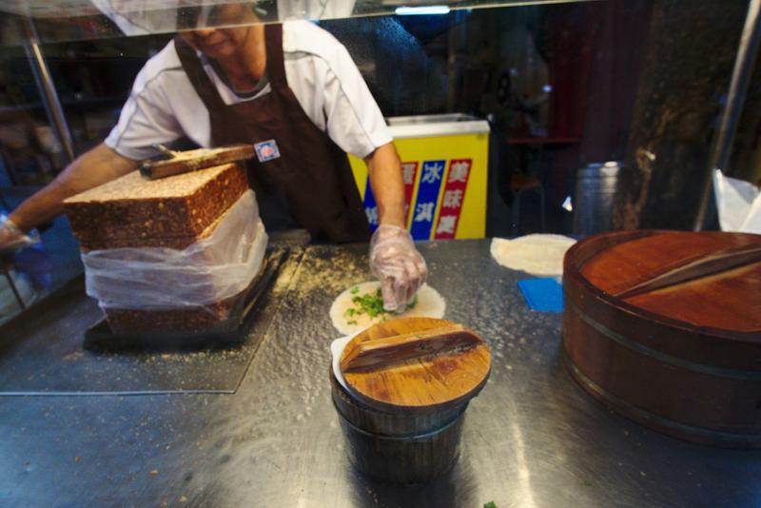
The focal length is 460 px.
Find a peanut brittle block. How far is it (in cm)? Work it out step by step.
Location: (155, 208)
Endpoints: (71, 225), (246, 187)
Apparent span = √((246 - 71)² + (225 - 187)²) = 179 px
Real span ≈ 31.7 cm
Depth = focal length × real span / apparent span = 460 × 31.7 / 179 = 81.5 cm
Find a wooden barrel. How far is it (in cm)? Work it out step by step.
Location: (408, 398)
Endpoints: (372, 476), (444, 322)
Apparent span = √((444 - 372)² + (476 - 322)²) = 170 px
Real span ≈ 21.5 cm
Depth = focal length × real span / apparent span = 460 × 21.5 / 170 = 58.2 cm
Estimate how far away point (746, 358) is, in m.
0.558
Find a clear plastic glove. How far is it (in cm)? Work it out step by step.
Location: (396, 265)
Endpoints: (388, 225), (403, 310)
Apparent span = √((403 - 388)² + (310 - 225)²) = 86 px
Real span ≈ 17.9 cm
Depth = focal length × real span / apparent span = 460 × 17.9 / 86 = 95.7 cm
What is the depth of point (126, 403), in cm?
76.0
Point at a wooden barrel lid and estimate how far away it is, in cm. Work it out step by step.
Location: (415, 365)
Endpoints: (341, 367), (489, 361)
Apparent span = √((489 - 341)² + (367 - 361)²) = 148 px
Real span ≈ 19.1 cm
Depth = focal length × real span / apparent span = 460 × 19.1 / 148 = 59.4 cm
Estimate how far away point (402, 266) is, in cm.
94.7
